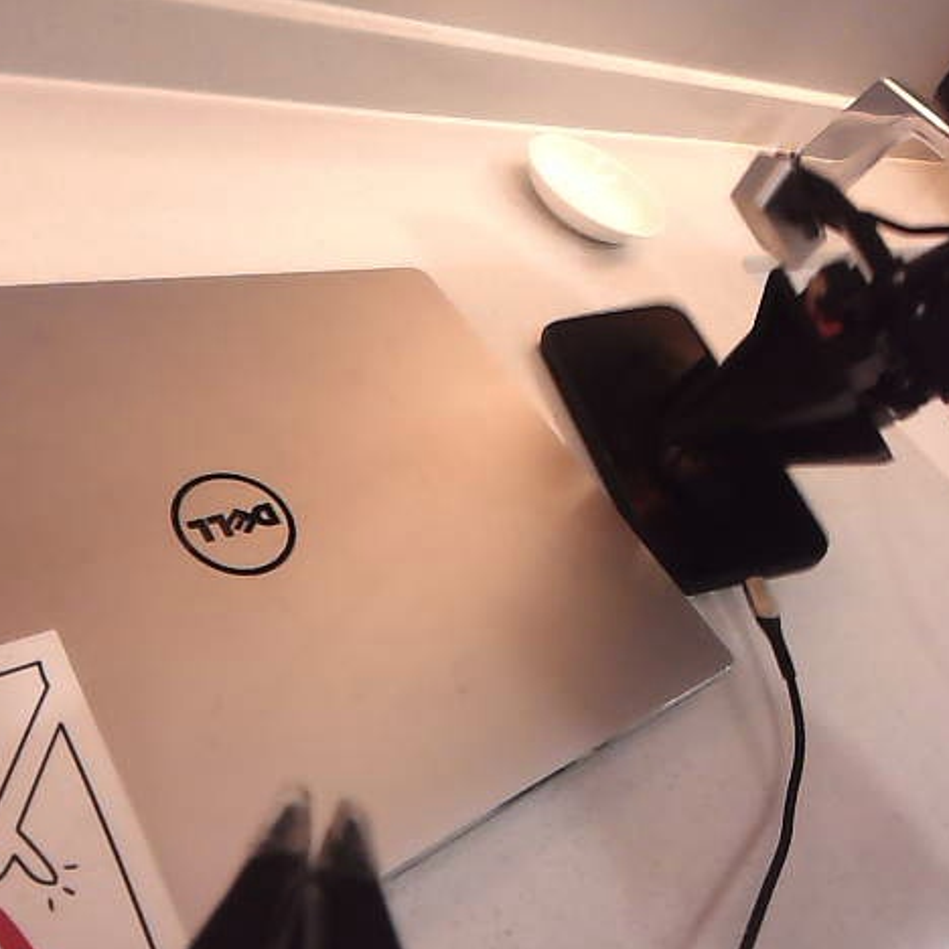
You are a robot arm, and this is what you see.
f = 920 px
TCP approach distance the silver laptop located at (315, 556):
17.9 cm
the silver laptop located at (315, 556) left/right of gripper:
Left
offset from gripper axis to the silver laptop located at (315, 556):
Left: 2.2 cm and down: 8.8 cm
